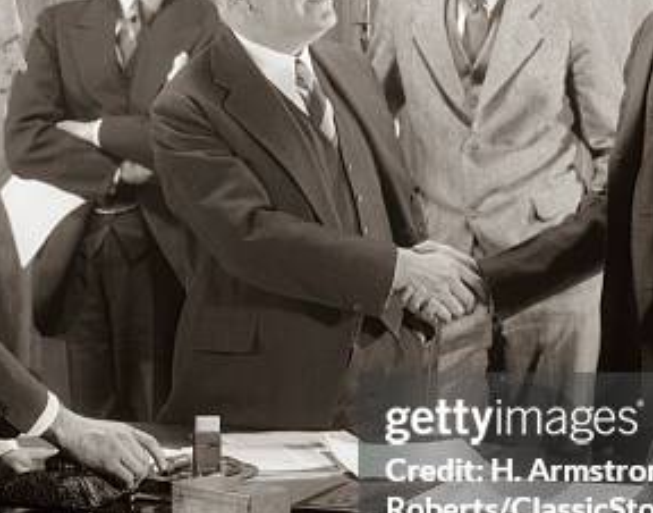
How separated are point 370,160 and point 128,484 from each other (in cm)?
144

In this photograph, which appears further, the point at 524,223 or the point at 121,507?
the point at 524,223

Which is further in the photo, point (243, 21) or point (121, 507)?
point (243, 21)

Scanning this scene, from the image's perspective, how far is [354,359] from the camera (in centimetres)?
409

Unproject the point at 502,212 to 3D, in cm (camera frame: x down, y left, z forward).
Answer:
(-11, -43, 408)

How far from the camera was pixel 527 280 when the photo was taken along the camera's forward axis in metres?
4.08

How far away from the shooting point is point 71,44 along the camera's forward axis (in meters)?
4.38

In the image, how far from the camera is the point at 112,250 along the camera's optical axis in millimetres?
4370

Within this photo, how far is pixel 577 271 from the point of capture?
4019 mm

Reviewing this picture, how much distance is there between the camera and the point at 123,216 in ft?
14.2

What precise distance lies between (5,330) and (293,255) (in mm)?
935

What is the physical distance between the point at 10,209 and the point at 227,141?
0.73 meters

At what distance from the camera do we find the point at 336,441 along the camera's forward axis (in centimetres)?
339

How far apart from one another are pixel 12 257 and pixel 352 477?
171 cm

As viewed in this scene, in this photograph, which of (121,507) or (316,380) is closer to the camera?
(121,507)

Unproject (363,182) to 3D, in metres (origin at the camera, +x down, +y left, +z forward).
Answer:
(-0.18, -0.09, 4.14)

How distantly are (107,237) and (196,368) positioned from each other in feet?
1.41

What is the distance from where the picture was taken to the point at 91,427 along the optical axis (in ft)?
9.88

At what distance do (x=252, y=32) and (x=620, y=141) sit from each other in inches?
37.8

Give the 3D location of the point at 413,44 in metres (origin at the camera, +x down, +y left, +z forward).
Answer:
(-0.53, -0.22, 4.13)

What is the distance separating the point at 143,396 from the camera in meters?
4.35
